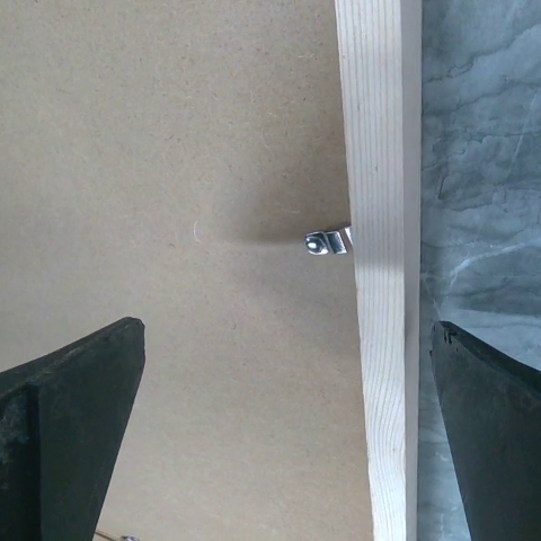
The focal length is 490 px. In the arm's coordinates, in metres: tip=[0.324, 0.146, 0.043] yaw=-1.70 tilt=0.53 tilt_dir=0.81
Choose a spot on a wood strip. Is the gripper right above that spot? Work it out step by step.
Wood strip: pixel (380, 23)
Where the gripper would land: (323, 281)
Gap right in the image ≈ 0.017 m
Gap up in the image ≈ 0.083 m
Image right, in the arm's axes = (cos(yaw), sin(yaw)) = (cos(-1.70), sin(-1.70)) = (-0.129, -0.992)
Image up, in the arm's axes = (-sin(yaw), cos(yaw)) = (0.992, -0.129)
Move = gap right × image right + gap up × image up = 0.017 × (-0.129, -0.992) + 0.083 × (0.992, -0.129) = (0.080, -0.028) m
Target = tip + move = (0.324, 0.146) + (0.080, -0.028) = (0.404, 0.118) m
Length of the move = √(0.080² + (-0.028)²) = 0.085 m
Lined up (within 0.02 m)? 0.085 ≥ 0.02, so no
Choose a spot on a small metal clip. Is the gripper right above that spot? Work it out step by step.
Small metal clip: pixel (324, 241)
Where the gripper would land: (323, 281)
Gap right in the image ≈ 0.001 m
Gap up in the image ≈ 0.017 m
Image right, in the arm's axes = (cos(yaw), sin(yaw)) = (cos(-1.70), sin(-1.70)) = (-0.129, -0.992)
Image up, in the arm's axes = (-sin(yaw), cos(yaw)) = (0.992, -0.129)
Move = gap right × image right + gap up × image up = 0.001 × (-0.129, -0.992) + 0.017 × (0.992, -0.129) = (0.017, -0.003) m
Target = tip + move = (0.324, 0.146) + (0.017, -0.003) = (0.341, 0.143) m
Length of the move = √(0.017² + (-0.003)²) = 0.017 m
Lined up (within 0.02 m)? 0.017 < 0.02, so yes
